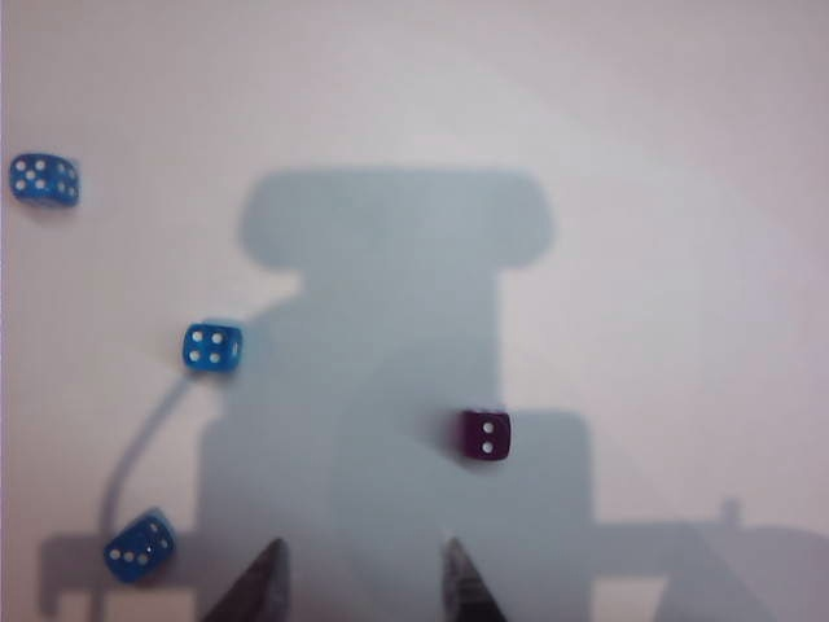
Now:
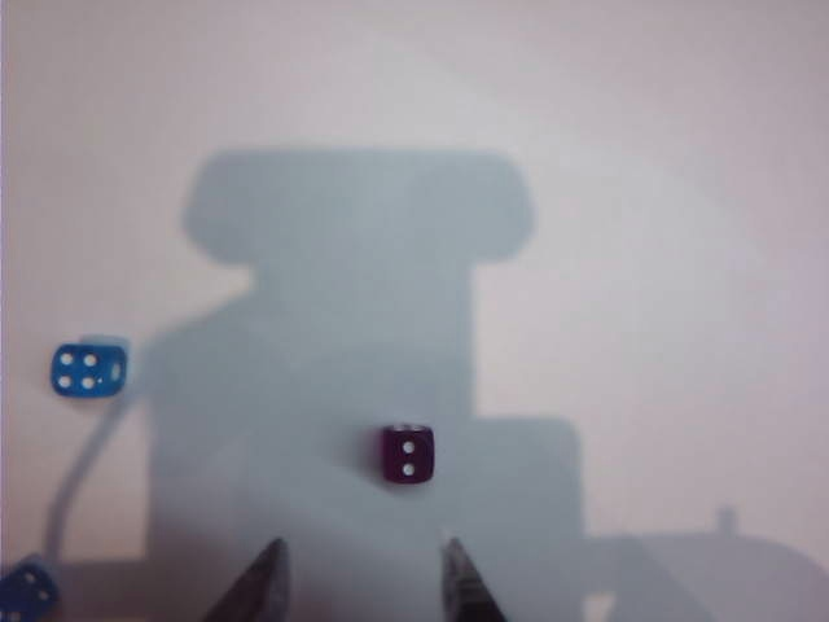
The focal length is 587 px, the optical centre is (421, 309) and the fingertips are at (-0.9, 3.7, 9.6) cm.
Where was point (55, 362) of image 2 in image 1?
[186, 338]
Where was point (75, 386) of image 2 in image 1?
[203, 360]
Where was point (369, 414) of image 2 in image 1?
[441, 398]
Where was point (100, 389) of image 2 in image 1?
[223, 363]
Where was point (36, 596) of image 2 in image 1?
[159, 544]
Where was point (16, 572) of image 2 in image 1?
[141, 522]
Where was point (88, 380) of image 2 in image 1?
[215, 355]
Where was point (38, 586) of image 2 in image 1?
[160, 535]
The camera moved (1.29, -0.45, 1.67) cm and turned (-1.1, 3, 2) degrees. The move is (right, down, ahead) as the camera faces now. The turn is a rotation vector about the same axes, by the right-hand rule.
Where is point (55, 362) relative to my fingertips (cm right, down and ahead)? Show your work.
Same point in image 1: (186, 338)
Lens distortion: small
Without the rotation = (186, 338) rotated by (1.1, -3, -2) degrees = (151, 336)
Shift in x = 151 − 55 = 96 px
Pixels from centre = 151 − 421 = -270 px
Depth = (focal length × move right − pixels from centre × move ahead) ÷ shift = (587 × 1.29 − (-270) × 1.67) ÷ 96 = (757.23 − (-450.9)) ÷ 96 = 1208.13 ÷ 96 = 12.6 cm
Right of the camera = (x − centre x) × depth ÷ focal length = (55 − 421) × 12.6 ÷ 587 = -7.9 cm
Down from the camera = (y − centre y) × depth ÷ focal length = (362 − 309) × 12.6 ÷ 587 = 1.1 cm
From the fingertips = (right, down, depth) − fingertips = (-7.9, 1.1, 12.6) − (-0.9, 3.7, 9.6) = (-7.0, -2.6, 3.0) cm
Between the fingers? no
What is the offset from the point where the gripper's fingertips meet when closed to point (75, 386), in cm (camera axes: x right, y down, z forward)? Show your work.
Same point in image 1: (203, 360)
Lens distortion: small
Without the rotation = (203, 360) rotated by (1.1, -3, -2) degrees = (169, 358)
Shift in x = 169 − 75 = 94 px
Pixels from centre = 169 − 421 = -252 px
Depth = (focal length × move right − pixels from centre × move ahead) ÷ shift = (587 × 1.29 − (-252) × 1.67) ÷ 94 = (757.23 − (-420.84)) ÷ 94 = 1178.07 ÷ 94 = 12.5 cm
Right of the camera = (x − centre x) × depth ÷ focal length = (75 − 421) × 12.5 ÷ 587 = -7.4 cm
Down from the camera = (y − centre y) × depth ÷ focal length = (386 − 309) × 12.5 ÷ 587 = 1.6 cm
From the fingertips = (right, down, depth) − fingertips = (-7.4, 1.6, 12.5) − (-0.9, 3.7, 9.6) = (-6.5, -2.1, 2.9) cm
Between the fingers? no
